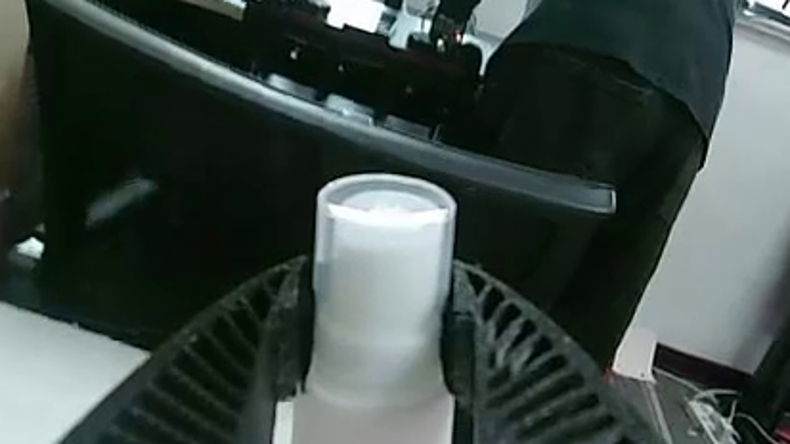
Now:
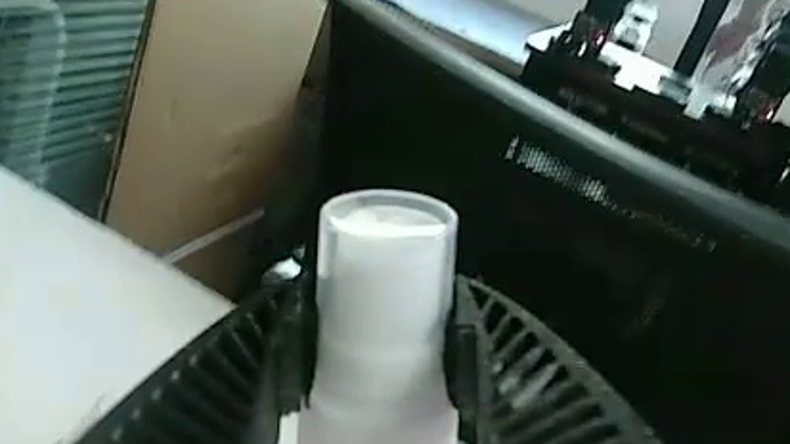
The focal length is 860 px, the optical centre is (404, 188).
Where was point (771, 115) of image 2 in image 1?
[460, 38]
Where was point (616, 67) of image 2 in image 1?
[327, 8]
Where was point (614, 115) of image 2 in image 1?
[333, 52]
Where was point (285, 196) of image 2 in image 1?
[30, 172]
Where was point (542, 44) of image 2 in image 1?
out of view
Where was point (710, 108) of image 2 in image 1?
[411, 35]
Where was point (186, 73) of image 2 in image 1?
out of view
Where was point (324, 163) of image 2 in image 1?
[47, 139]
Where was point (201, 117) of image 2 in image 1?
out of view
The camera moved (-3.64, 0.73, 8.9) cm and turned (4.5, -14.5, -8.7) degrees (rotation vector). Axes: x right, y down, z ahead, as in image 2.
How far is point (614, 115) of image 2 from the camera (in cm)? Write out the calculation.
Same point in image 1: (333, 52)
Lens distortion: small
With the camera's turn undone = (333, 52) rotated by (-4.5, 14.5, 8.7) degrees = (568, 127)
Parallax in x = 568 - 614 = -46 px
Pixels from centre = 568 - 404 = 164 px
Depth = (focal length * move right - pixels from centre * move ahead) / parallax = (860 * (-3.64) - 164 * 8.9) / (-46) = (-3130.4 - 1459.6) / (-46) = -4590 / (-46) = 99.8 cm
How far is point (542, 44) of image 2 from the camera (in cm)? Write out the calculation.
Same point in image 1: out of view, so can't triangulate
Depth by eye ~ 105.9 cm
